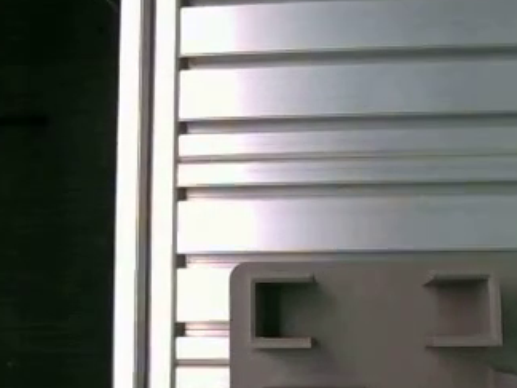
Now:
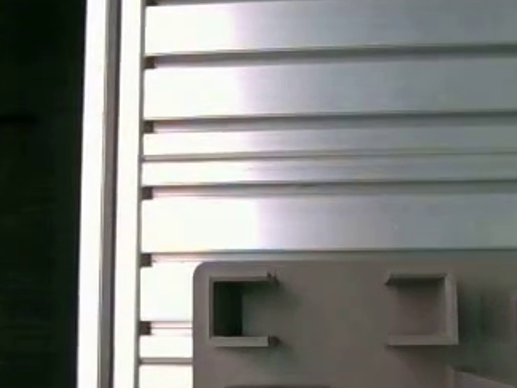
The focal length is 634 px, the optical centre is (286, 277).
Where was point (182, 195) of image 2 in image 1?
[218, 196]
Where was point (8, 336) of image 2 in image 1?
[19, 337]
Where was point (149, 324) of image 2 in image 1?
[184, 326]
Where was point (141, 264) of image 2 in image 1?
[176, 265]
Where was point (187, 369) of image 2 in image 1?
[224, 371]
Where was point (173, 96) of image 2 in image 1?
[208, 97]
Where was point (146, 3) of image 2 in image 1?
[180, 4]
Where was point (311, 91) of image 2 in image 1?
[345, 92]
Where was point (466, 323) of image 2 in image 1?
[506, 324]
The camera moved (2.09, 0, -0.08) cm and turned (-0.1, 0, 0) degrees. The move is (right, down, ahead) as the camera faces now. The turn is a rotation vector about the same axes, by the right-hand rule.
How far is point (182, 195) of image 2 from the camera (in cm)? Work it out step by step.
In image 1: (218, 196)
Lens distortion: small
Corrected for the turn = (218, 196) rotated by (0.1, 0, 0) degrees = (218, 195)
Disparity in x = 218 - 182 = 36 px
Pixels from centre = 218 - 286 = -68 px
Depth = (focal length · move right - pixels from centre · move ahead) / disparity = (634 · 2.09 - (-68) · (-0.08)) / 36 = (1325.06 - 5.44) / 36 = 1319.62 / 36 = 36.7 cm
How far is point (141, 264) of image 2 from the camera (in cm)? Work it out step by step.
In image 1: (176, 265)
Lens distortion: small
Corrected for the turn = (176, 265) rotated by (0.1, 0, 0) degrees = (176, 264)
Disparity in x = 176 - 141 = 35 px
Pixels from centre = 176 - 286 = -110 px
Depth = (focal length · move right - pixels from centre · move ahead) / disparity = (634 · 2.09 - (-110) · (-0.08)) / 35 = (1325.06 - 8.8) / 35 = 1316.26 / 35 = 37.6 cm
